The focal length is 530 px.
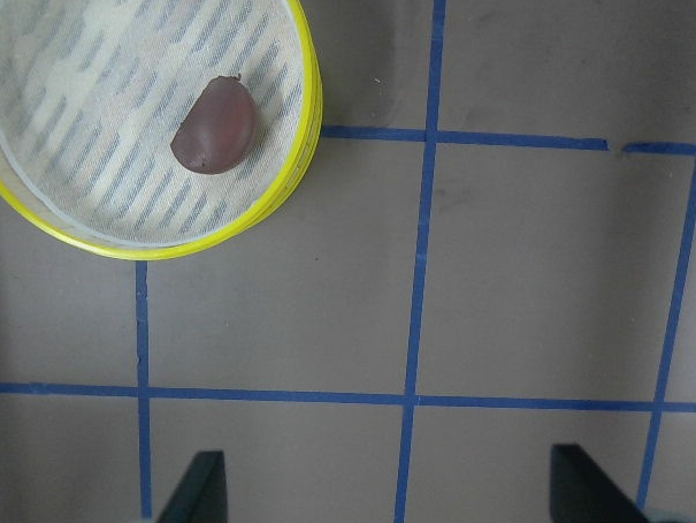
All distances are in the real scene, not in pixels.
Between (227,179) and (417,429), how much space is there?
29.3 cm

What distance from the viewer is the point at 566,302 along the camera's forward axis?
479 mm

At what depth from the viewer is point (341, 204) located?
1.495 feet

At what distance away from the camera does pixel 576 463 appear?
0.430ft

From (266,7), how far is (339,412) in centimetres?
34.4

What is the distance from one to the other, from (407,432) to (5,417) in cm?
37.2

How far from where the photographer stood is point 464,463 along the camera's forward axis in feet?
1.67

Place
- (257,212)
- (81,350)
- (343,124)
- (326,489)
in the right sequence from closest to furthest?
(257,212) → (343,124) → (81,350) → (326,489)

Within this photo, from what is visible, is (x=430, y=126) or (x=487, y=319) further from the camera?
(x=487, y=319)

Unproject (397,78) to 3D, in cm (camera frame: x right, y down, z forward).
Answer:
(4.1, -15.0, 43.6)

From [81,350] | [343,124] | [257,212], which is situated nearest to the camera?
[257,212]

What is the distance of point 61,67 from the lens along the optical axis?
346 millimetres

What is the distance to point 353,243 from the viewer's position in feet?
1.52

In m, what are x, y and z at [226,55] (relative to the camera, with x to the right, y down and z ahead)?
(-0.080, -0.136, 0.350)

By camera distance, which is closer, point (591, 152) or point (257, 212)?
point (257, 212)

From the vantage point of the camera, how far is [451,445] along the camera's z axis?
0.51m

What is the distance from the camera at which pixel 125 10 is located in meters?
0.34

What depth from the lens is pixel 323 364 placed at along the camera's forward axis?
19.09 inches

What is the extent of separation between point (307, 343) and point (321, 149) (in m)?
0.17

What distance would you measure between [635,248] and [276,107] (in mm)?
337

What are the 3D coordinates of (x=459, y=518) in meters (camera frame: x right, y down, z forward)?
(0.109, 0.252, 0.521)

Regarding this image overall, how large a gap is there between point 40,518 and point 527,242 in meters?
0.53
